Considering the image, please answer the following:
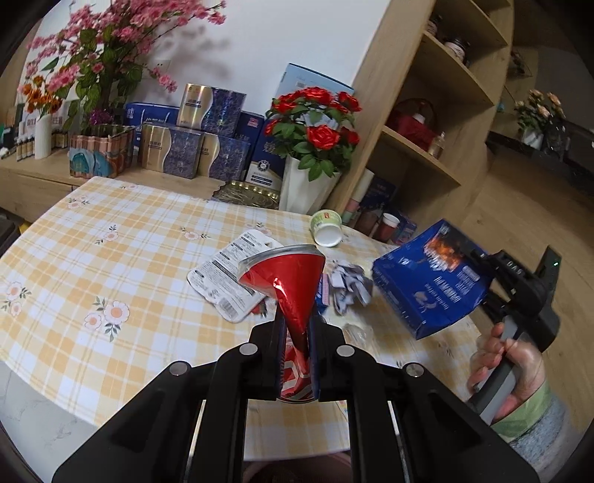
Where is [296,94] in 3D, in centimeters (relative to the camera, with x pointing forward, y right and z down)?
(54.0, 0.2, -42.7)

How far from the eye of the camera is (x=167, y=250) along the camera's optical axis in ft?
1.202

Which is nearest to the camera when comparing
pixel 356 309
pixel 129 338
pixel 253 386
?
pixel 253 386

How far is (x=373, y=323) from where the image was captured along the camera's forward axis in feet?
1.338

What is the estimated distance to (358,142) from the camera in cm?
62.1

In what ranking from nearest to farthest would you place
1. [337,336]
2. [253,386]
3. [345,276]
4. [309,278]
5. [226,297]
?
[253,386], [337,336], [309,278], [226,297], [345,276]

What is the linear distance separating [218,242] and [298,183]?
1.032ft

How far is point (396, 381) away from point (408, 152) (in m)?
0.915

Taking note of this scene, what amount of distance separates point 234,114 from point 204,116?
0.345ft

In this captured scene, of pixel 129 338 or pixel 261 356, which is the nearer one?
pixel 261 356

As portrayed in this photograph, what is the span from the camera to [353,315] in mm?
412

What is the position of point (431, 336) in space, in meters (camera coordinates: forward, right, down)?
(0.433, 0.314, 0.206)

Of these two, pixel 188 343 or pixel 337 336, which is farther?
pixel 188 343

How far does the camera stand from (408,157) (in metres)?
0.938

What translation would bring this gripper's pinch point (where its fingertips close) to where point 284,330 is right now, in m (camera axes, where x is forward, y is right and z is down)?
(-0.032, -0.005, 0.003)

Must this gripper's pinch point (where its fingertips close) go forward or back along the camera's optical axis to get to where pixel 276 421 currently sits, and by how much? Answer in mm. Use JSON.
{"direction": "forward", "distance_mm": 75}

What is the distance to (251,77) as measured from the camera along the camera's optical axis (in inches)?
27.92

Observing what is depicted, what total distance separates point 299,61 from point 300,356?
97.8cm

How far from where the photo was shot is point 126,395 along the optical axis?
0.154 meters

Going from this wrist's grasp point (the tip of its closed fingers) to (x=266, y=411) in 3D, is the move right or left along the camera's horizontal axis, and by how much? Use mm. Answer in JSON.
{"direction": "left", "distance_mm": 33}

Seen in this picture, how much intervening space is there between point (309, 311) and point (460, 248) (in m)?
0.261

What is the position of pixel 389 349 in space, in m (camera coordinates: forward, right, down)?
(0.363, 0.172, 0.187)

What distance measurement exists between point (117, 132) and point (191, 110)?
0.311 metres

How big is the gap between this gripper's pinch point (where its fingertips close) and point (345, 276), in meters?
0.276

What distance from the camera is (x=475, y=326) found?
54.8 cm

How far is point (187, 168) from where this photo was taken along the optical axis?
700 millimetres

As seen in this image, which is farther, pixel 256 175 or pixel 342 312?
pixel 256 175
